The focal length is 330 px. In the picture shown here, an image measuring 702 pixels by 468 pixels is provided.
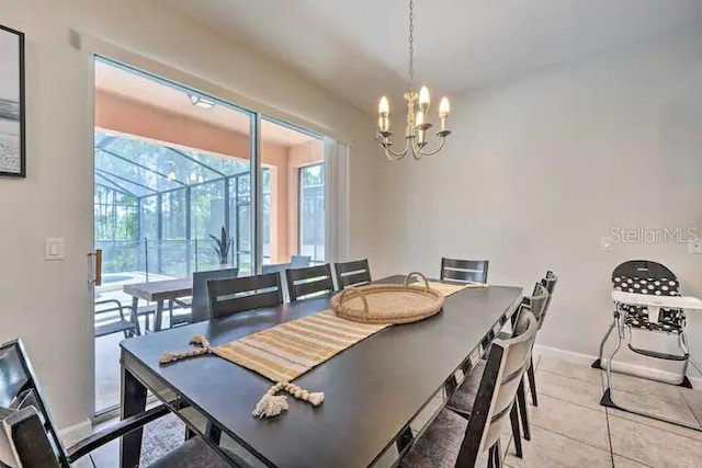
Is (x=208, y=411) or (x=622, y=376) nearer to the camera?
(x=208, y=411)

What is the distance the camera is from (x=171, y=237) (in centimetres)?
260

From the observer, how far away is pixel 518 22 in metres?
2.37

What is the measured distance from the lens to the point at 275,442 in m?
0.68

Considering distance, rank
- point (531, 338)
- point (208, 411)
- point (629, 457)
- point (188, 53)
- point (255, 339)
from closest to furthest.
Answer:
point (208, 411) → point (531, 338) → point (255, 339) → point (629, 457) → point (188, 53)

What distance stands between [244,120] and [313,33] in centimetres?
93

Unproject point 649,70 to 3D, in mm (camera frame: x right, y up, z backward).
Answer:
(2397, 1311, -2627)

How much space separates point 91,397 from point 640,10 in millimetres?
4317

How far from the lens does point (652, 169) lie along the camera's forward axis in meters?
2.62

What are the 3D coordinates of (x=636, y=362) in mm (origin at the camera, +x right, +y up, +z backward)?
(2343, -1052, -2686)

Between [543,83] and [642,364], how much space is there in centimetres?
258

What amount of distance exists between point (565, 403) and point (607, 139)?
2.17 metres

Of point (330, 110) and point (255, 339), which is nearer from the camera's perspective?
point (255, 339)

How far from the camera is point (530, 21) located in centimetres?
235

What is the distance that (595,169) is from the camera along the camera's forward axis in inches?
112

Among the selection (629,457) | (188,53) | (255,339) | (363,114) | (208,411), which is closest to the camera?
(208,411)

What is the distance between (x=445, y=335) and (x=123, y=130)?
2626mm

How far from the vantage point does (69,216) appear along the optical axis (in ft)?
5.89

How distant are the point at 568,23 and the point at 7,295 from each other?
3840mm

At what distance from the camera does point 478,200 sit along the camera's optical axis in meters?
3.48

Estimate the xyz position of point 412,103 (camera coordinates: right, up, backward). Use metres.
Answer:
(0.39, 0.82, -2.07)

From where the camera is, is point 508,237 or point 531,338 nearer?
point 531,338

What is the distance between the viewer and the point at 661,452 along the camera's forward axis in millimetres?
1751
